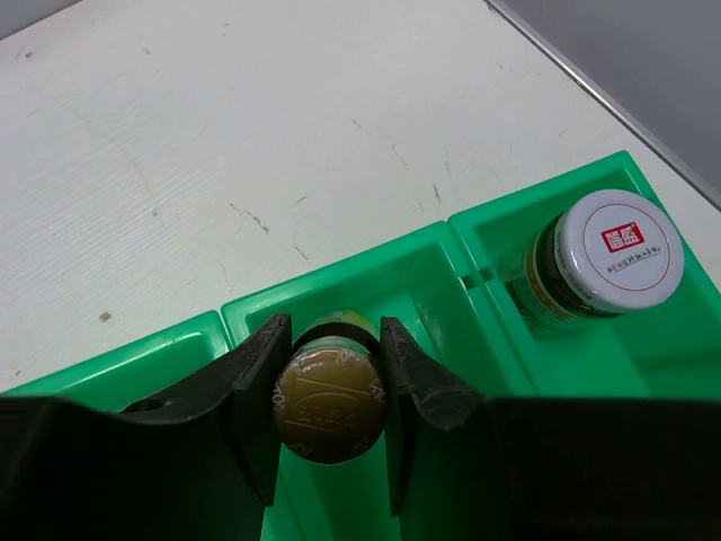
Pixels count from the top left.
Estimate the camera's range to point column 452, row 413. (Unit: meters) 0.070 m
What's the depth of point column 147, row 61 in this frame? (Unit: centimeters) 32.4 cm
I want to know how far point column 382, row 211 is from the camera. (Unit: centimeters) 31.0 cm
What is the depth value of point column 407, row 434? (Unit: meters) 0.076 m
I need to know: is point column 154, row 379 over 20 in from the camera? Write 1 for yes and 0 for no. 0
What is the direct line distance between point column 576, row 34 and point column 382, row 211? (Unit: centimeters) 26.1 cm
